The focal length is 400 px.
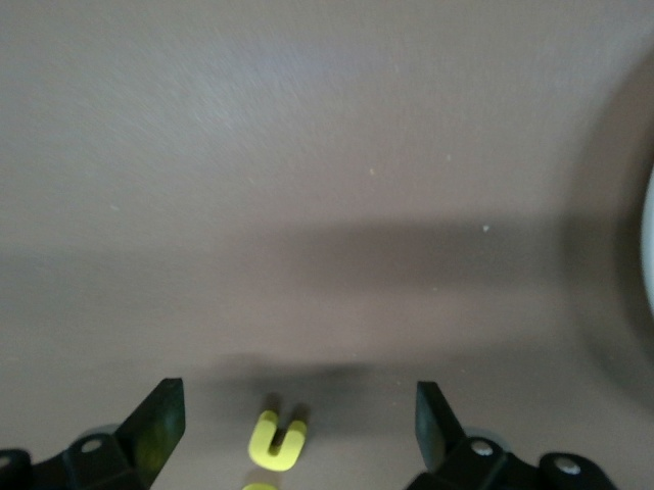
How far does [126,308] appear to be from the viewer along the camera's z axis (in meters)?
0.18

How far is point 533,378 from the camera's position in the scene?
0.578 ft

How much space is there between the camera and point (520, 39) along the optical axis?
15.3cm

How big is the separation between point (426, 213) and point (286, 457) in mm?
127

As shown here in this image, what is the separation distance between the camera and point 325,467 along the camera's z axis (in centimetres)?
19.1

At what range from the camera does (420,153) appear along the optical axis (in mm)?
163

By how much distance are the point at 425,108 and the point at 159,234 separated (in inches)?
4.94

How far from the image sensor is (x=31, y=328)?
0.19 m

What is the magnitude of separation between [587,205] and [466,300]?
0.204 feet

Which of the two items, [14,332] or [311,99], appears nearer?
[311,99]

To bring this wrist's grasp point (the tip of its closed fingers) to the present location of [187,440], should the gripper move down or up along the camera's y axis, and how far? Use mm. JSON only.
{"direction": "down", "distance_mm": 35}

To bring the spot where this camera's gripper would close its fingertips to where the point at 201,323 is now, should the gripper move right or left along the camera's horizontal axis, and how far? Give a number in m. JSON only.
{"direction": "left", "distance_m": 0.048}

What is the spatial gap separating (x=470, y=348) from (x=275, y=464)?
0.10m

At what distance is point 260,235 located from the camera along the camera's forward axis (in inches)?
6.78

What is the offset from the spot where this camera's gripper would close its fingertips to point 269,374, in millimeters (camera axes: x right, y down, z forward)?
(-17, 0, 20)

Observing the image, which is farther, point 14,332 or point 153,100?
point 14,332

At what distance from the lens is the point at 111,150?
6.68 inches

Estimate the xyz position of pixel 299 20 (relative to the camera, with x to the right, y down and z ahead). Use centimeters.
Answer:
(-1.2, -9.0, 15.7)

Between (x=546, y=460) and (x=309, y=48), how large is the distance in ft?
0.52

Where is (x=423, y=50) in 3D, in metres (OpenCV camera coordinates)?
(0.037, -0.078, 0.156)

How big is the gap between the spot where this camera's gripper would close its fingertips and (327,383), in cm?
2.2

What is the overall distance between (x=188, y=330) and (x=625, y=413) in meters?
0.20

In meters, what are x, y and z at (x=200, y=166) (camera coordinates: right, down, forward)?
(-0.055, -0.034, 0.169)

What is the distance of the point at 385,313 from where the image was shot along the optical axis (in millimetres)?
175

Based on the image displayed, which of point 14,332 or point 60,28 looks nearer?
point 60,28
